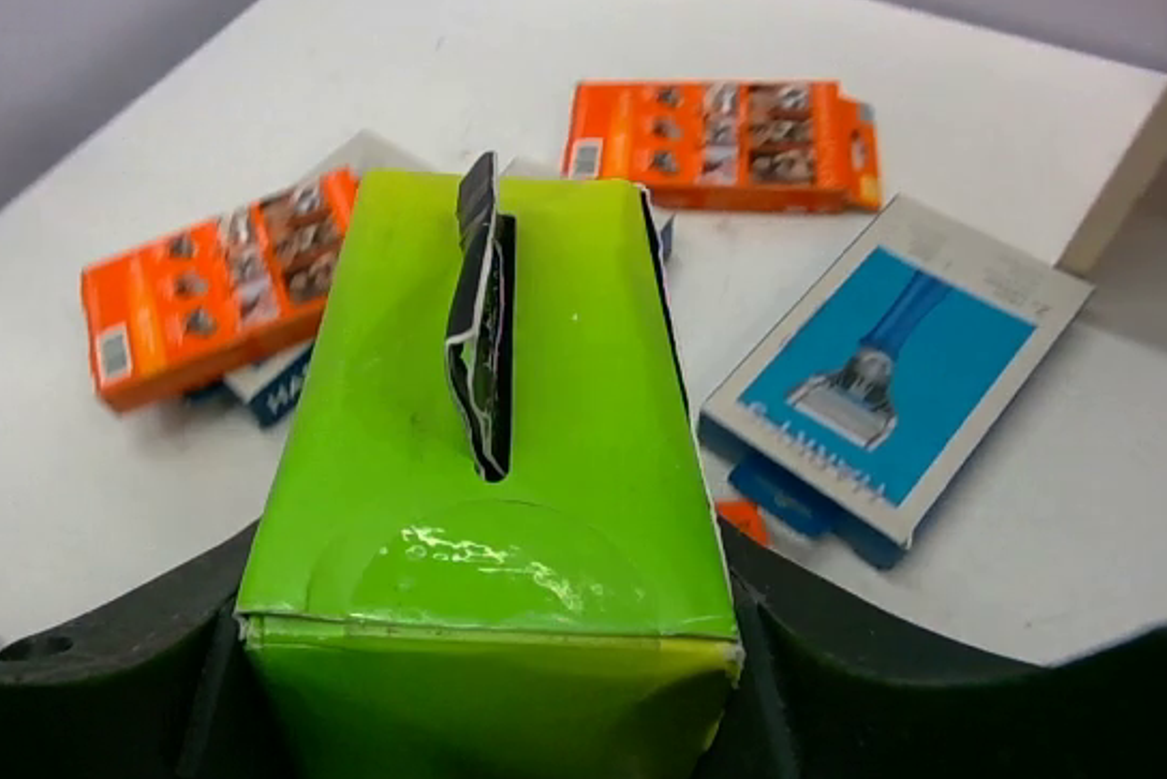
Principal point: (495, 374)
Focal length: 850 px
Give three numbers, x, y, z, in inches: the position of the orange pack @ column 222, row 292 relative to the camera, with axes x right, y down, z forward.
Answer: (-6.1, -1.8, 18.8)
